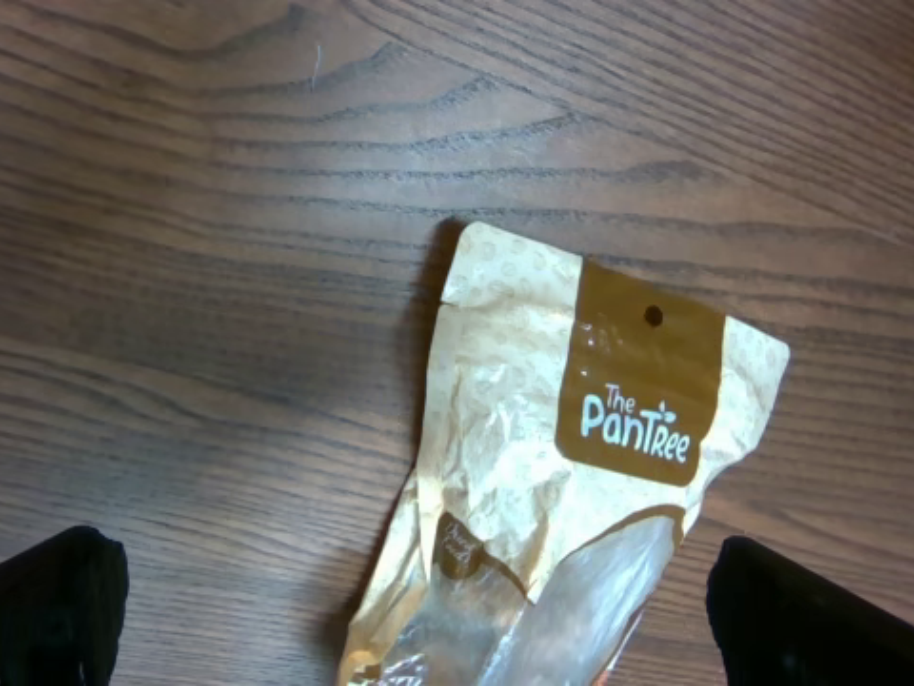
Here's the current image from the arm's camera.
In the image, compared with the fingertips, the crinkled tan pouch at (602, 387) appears higher.
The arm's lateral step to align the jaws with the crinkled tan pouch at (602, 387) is 6 centimeters to the right.
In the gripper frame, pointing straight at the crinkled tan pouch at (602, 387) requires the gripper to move down.
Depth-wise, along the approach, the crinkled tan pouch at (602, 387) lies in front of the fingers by 10 centimeters.
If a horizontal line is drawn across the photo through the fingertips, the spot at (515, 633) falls below it.
